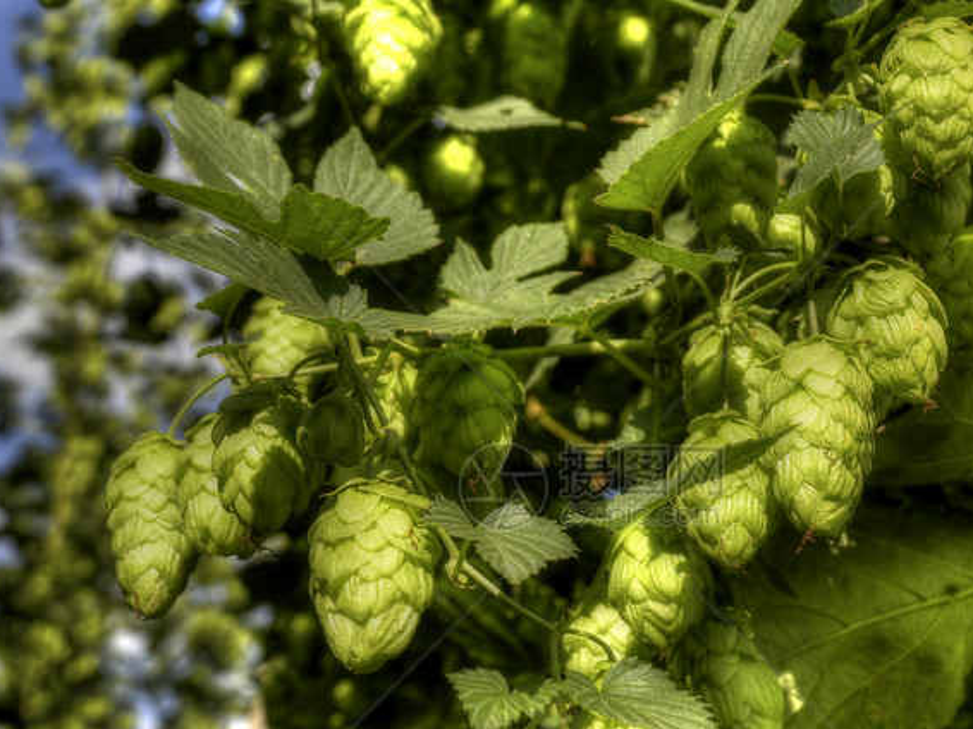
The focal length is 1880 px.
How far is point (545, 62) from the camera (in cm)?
51.3
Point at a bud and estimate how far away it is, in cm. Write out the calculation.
Location: (148, 525)
Edges: (143, 435), (153, 616)
Size in pixels = √((153 - 143)² + (616 - 435)²) = 181 px
Real size ≈ 3.7 cm
Distance = focal length · real size / size in pixels = 1880 · 3.7 / 181 = 38.4 cm
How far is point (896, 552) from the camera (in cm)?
46.7
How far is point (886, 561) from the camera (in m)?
0.465
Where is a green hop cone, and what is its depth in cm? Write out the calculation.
Location: (819, 434)
Edges: (817, 336), (820, 535)
Size in pixels = √((820 - 817)² + (535 - 336)²) = 199 px
Real size ≈ 3.7 cm
Distance = focal length · real size / size in pixels = 1880 · 3.7 / 199 = 35.0 cm
